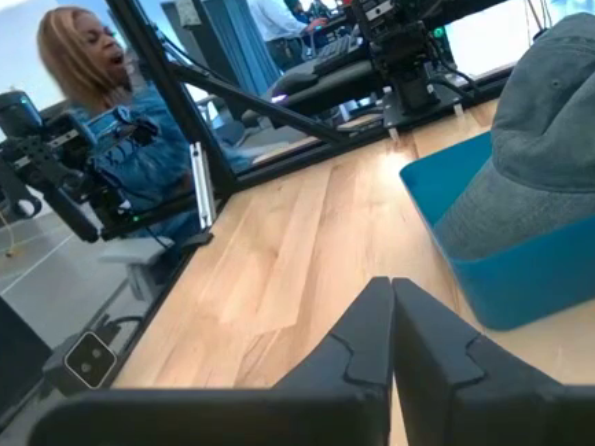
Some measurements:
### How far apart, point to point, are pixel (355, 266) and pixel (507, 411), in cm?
Estimated: 38.9 cm.

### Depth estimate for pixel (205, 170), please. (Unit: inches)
Approximately 30.1 in.

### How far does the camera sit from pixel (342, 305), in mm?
Its depth is about 389 mm.

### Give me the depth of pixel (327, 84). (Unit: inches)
That's 39.4 in.

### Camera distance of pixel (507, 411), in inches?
The depth is 1.8 in.

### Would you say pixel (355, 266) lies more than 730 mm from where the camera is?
Nope

